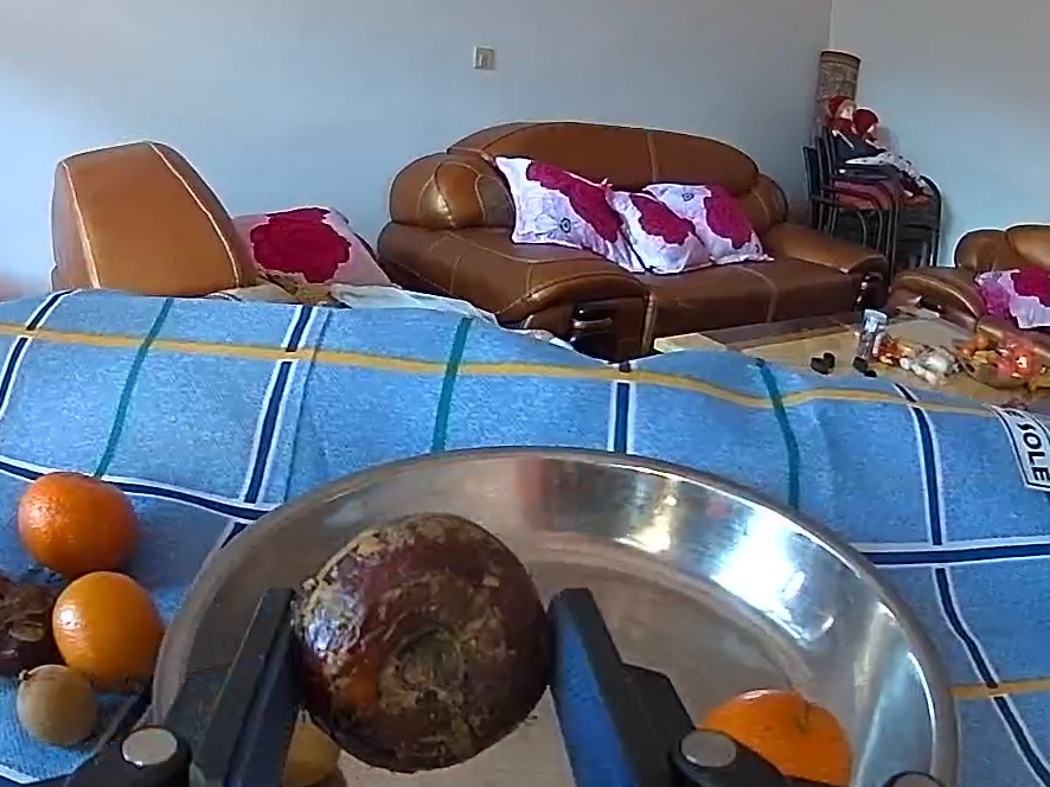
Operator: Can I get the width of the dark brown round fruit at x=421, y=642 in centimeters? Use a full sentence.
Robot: The span of the dark brown round fruit at x=421, y=642 from edge to edge is 3.7 centimeters.
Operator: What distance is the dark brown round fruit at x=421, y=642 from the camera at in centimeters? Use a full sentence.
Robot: The distance between the camera and the dark brown round fruit at x=421, y=642 comes out to 10.0 centimeters.
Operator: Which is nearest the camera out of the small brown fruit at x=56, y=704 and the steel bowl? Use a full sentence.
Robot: Of the small brown fruit at x=56, y=704 and the steel bowl, nearest the camera position is the small brown fruit.
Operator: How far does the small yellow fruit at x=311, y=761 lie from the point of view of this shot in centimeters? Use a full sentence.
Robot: The range from the camera to the small yellow fruit at x=311, y=761 is 18.0 centimeters.
